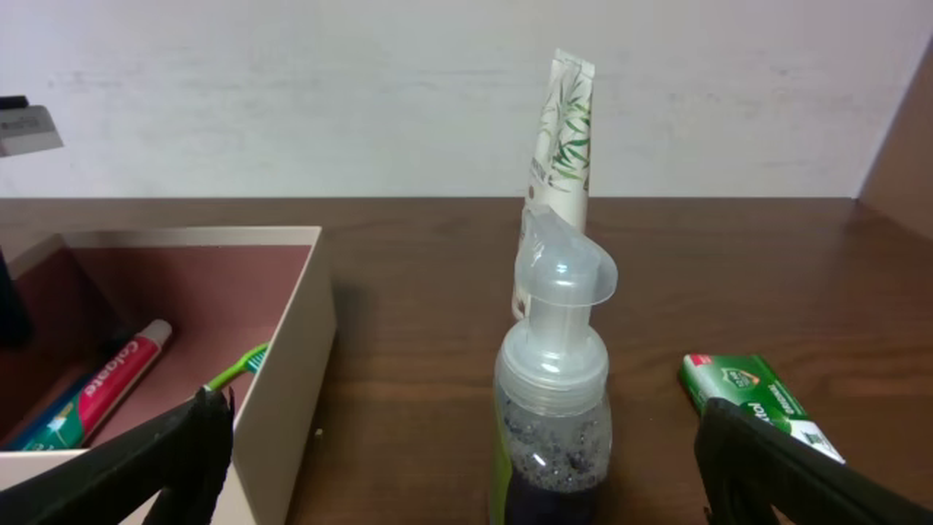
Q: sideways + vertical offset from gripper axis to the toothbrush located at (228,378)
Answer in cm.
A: left 16.5, then down 14.1
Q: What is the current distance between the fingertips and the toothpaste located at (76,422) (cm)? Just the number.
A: 30.5
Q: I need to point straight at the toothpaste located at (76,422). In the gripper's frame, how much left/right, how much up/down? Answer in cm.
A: left 23.3, then down 13.5
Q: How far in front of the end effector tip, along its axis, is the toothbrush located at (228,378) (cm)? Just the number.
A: 19.3
